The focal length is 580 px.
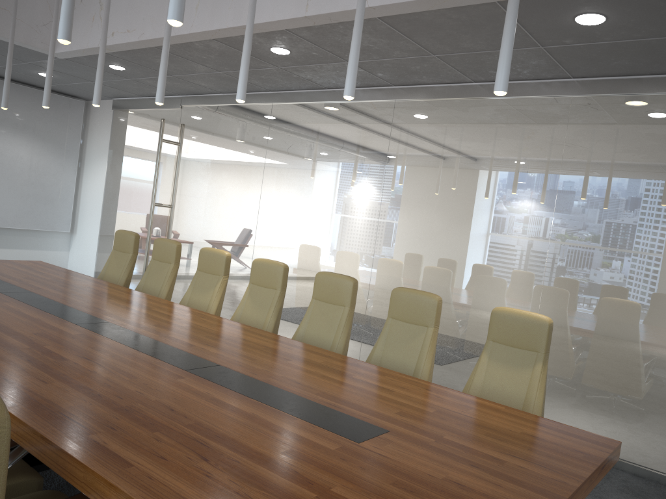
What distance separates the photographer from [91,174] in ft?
35.4

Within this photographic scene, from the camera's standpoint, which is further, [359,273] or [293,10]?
[359,273]

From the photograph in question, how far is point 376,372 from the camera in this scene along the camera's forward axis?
3809 mm

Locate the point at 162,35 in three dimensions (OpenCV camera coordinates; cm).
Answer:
(-176, -221, 595)

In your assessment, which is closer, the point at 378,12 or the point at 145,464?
the point at 145,464

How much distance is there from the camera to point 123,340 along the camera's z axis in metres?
3.74

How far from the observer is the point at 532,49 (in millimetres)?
4832

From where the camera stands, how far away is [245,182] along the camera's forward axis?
8.22 m

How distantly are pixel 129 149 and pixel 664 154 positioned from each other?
818 cm

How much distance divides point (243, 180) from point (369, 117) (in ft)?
7.33

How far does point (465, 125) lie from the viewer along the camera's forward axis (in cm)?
619

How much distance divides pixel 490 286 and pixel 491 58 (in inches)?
88.1

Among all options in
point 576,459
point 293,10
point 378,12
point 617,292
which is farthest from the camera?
point 617,292

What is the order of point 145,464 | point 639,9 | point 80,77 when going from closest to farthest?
point 145,464 → point 639,9 → point 80,77

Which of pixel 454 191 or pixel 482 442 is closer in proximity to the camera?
pixel 482 442

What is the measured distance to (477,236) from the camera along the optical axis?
6.05 meters

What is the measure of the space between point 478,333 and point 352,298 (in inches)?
72.1

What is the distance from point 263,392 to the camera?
3057 mm

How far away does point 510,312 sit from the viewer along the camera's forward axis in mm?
4070

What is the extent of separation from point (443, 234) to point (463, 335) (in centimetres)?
110

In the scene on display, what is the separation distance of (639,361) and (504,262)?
1503 mm

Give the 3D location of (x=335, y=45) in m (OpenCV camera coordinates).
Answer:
(0.02, -1.94, 5.46)

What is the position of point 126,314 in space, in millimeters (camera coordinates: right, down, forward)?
(-1641, 514, 4583)
